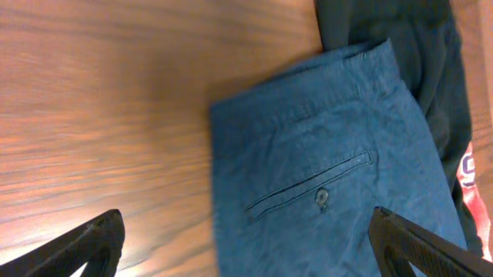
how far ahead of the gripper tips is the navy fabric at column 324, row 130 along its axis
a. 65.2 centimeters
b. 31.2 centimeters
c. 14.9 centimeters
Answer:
c
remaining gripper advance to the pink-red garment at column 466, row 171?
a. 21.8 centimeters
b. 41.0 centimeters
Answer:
a
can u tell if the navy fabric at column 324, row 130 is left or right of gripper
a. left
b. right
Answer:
b
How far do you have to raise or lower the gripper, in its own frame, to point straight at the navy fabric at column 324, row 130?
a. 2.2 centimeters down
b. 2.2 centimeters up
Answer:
a
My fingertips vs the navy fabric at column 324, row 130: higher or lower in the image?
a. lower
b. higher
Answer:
a
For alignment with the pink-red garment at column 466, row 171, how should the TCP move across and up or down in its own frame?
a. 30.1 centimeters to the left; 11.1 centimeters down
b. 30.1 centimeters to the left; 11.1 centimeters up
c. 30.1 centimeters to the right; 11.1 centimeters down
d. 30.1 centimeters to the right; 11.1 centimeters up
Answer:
c
